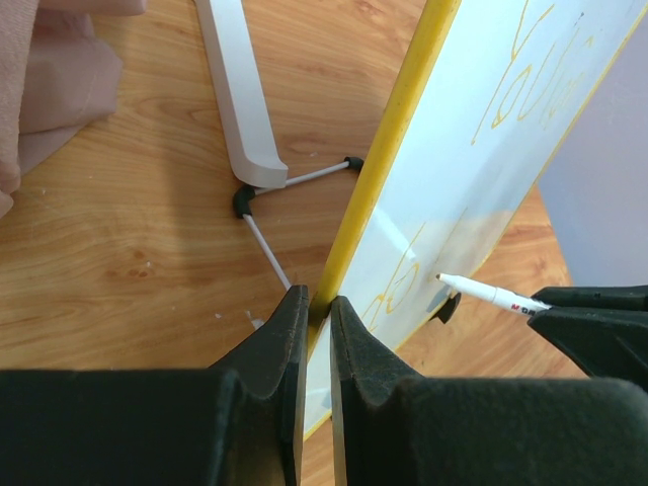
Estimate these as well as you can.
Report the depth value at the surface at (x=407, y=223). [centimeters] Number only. 16.1
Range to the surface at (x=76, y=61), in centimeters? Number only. 21.0
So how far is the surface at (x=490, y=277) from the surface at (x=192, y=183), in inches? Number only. 14.9
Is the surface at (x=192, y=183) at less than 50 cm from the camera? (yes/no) Yes
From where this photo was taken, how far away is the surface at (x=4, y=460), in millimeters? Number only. 30
